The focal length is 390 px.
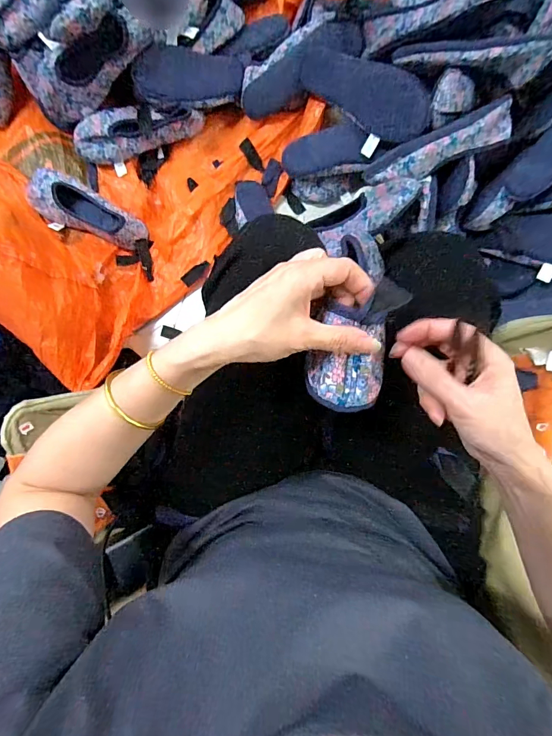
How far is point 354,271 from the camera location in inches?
11.41

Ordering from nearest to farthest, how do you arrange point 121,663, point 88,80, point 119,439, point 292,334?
point 121,663, point 292,334, point 119,439, point 88,80

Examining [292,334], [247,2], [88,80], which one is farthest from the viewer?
[247,2]

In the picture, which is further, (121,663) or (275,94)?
(275,94)

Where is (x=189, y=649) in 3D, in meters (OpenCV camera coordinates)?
(-0.052, 0.168, 0.218)

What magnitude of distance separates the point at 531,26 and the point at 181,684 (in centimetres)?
101.7

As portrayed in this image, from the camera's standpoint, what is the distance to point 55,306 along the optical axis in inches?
27.00

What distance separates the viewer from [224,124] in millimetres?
845

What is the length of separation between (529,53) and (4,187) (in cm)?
97.7

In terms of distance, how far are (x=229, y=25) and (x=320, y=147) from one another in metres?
0.299

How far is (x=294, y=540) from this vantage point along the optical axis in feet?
1.153

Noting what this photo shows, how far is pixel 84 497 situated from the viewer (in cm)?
32.2

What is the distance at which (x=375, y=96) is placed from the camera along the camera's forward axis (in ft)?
2.437

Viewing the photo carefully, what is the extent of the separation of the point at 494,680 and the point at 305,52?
3.163 ft

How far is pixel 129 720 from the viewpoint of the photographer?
0.571 feet

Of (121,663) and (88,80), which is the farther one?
(88,80)

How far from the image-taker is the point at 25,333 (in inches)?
26.41

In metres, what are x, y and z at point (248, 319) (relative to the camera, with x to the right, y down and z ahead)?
(-0.020, -0.033, 0.276)

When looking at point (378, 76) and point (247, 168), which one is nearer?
point (378, 76)

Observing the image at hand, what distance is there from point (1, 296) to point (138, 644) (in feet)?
2.144

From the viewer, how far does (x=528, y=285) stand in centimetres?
73.6

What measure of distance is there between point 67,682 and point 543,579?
1.205ft

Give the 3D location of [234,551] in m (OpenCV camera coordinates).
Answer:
(-0.037, 0.160, 0.326)
